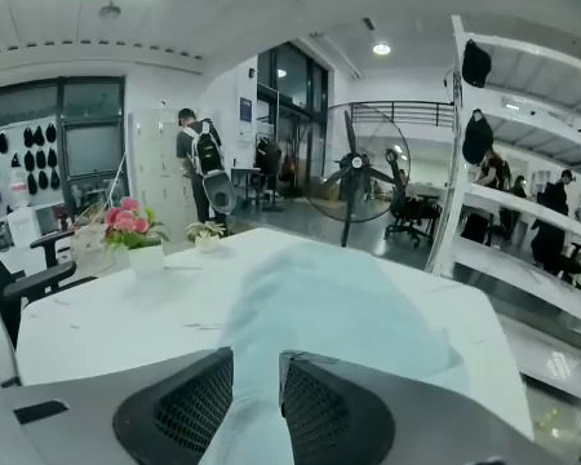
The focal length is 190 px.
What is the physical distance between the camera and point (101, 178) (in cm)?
197.0

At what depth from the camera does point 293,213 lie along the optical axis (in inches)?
139.82

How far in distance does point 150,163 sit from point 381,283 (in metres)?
2.701

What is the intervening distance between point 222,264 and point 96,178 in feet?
10.024

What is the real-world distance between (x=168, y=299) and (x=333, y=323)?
262 millimetres

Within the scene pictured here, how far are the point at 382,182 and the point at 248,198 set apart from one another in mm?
2926

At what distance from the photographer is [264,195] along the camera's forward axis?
415.0 centimetres

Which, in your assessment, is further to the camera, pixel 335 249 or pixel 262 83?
pixel 262 83

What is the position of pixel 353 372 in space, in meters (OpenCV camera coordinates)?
(0.029, 0.058, 0.071)

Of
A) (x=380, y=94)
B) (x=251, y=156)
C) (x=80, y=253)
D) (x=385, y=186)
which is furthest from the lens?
(x=380, y=94)

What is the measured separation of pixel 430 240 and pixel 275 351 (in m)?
2.777

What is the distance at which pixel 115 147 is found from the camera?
6.755 feet

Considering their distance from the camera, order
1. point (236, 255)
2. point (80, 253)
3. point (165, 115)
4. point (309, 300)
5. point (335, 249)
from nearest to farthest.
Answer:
point (309, 300), point (236, 255), point (335, 249), point (80, 253), point (165, 115)

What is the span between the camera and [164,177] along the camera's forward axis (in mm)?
2204

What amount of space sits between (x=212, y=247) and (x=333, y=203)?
1.091 m

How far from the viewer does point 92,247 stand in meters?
1.641

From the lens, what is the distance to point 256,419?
123 mm

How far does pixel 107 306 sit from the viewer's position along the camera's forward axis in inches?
8.43

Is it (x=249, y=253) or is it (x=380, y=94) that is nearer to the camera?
(x=249, y=253)

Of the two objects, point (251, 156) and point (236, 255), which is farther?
point (251, 156)

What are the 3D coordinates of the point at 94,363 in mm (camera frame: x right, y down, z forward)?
(-217, 145, 123)

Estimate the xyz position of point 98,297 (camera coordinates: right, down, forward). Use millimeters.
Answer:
(-326, 105, 227)

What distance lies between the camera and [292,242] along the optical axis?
1.950 ft
